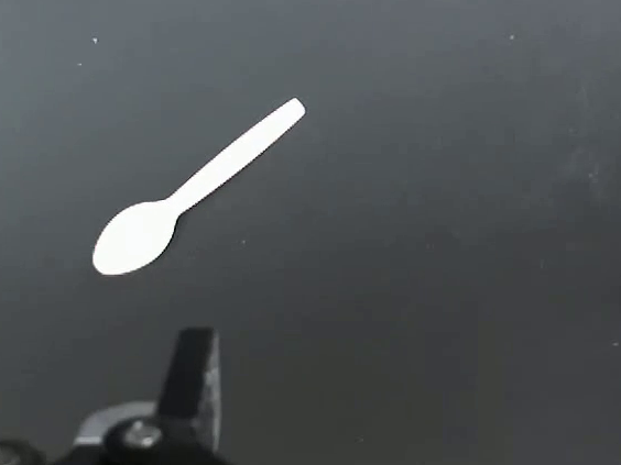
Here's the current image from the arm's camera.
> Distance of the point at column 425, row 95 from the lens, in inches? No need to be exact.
17 in.
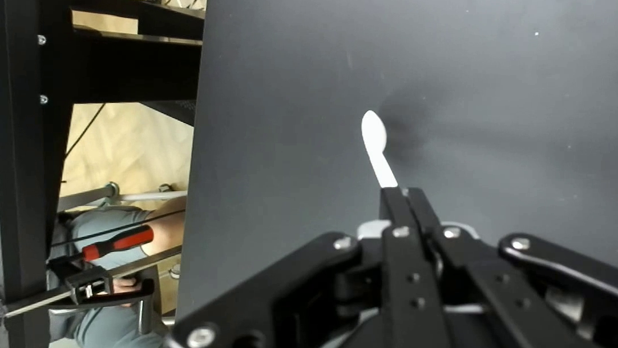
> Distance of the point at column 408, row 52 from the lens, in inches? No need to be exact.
11 in.
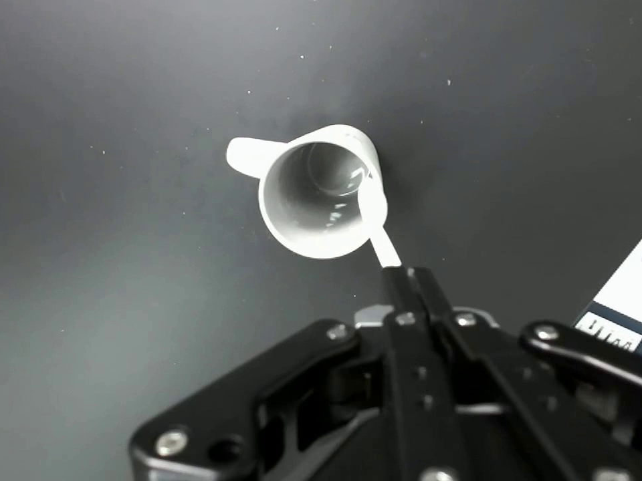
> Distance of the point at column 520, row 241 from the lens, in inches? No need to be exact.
18 in.
